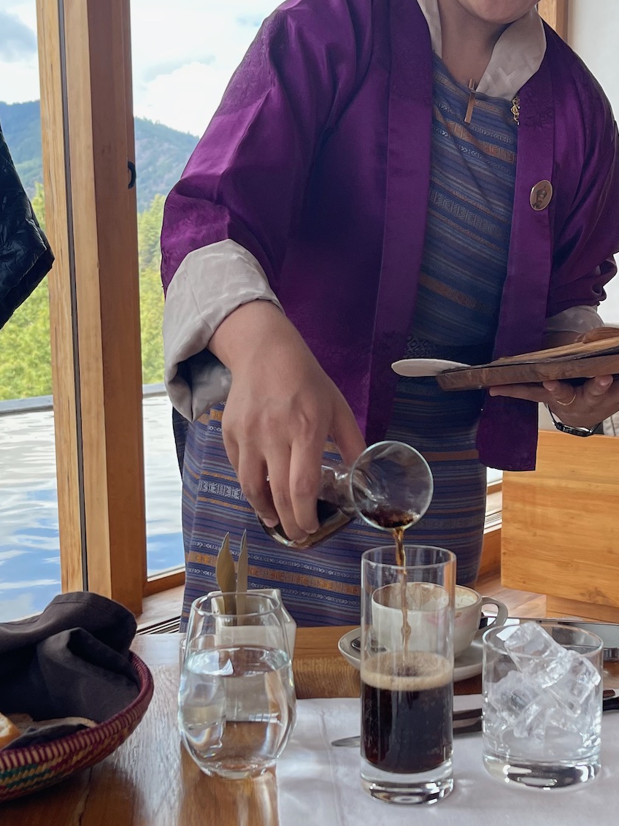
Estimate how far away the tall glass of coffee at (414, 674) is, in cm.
82.5
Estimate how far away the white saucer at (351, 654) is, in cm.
108.1
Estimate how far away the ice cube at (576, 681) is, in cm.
87.5
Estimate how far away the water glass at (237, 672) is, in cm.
85.5
